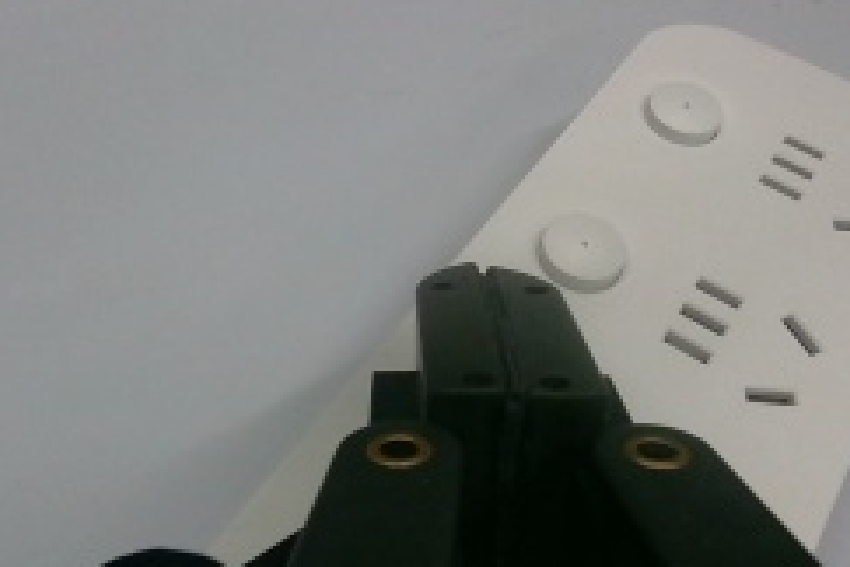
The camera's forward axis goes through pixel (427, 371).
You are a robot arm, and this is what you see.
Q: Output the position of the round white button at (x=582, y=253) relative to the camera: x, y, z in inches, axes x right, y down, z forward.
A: (1.0, -0.8, 5.0)
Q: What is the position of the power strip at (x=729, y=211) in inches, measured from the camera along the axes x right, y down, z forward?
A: (2.1, -1.1, 5.4)
